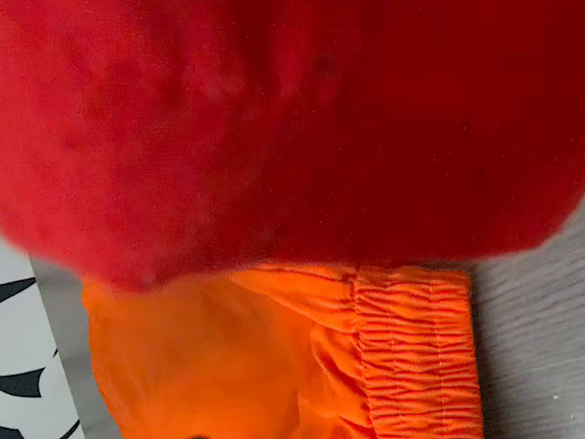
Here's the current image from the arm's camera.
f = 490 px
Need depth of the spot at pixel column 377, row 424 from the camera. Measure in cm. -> 19.6 cm.
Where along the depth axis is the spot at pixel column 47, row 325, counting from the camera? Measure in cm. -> Roughly 92.0 cm from the viewpoint.
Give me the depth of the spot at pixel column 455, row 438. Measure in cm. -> Its depth is about 17.8 cm.
